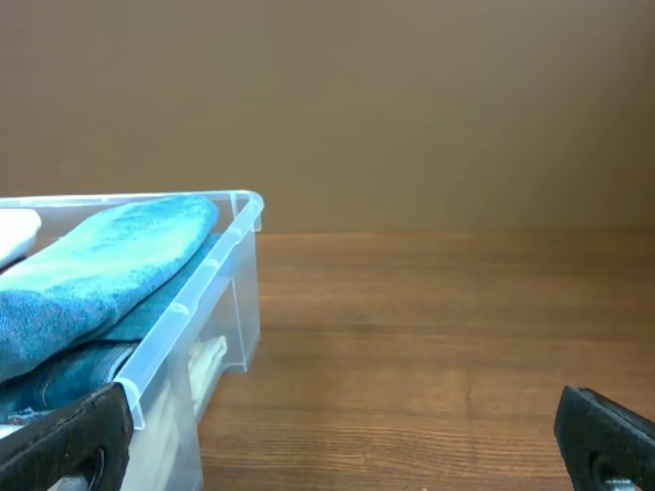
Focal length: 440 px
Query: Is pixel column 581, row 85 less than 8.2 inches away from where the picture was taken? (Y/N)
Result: N.
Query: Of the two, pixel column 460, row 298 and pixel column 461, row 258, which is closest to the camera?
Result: Pixel column 460, row 298.
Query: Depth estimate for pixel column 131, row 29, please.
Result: 21.2 inches.
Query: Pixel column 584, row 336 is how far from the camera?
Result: 15.2 inches.
